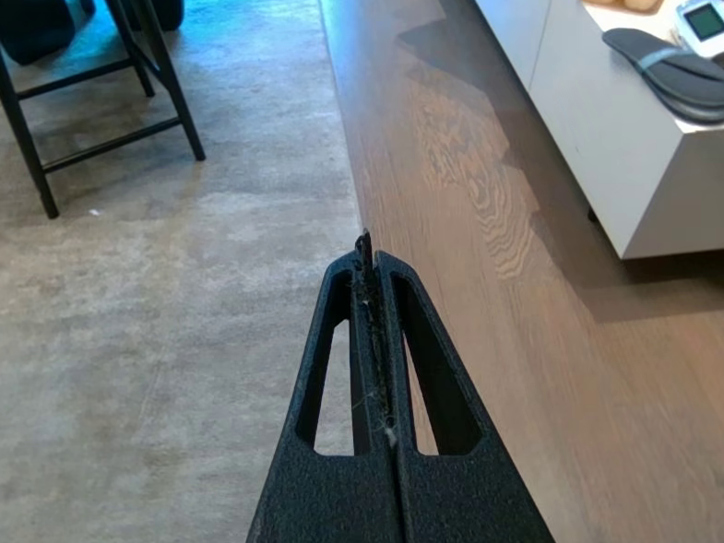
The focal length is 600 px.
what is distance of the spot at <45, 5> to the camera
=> Roughly 1.84 meters
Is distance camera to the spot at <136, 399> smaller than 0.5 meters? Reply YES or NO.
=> NO
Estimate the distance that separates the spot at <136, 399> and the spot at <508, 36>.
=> Roughly 1.35 meters
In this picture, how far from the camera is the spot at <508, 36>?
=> Roughly 1.69 meters
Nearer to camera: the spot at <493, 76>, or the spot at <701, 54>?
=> The spot at <701, 54>
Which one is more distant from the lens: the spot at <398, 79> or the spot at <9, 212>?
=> The spot at <398, 79>
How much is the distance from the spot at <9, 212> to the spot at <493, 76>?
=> Roughly 1.40 meters
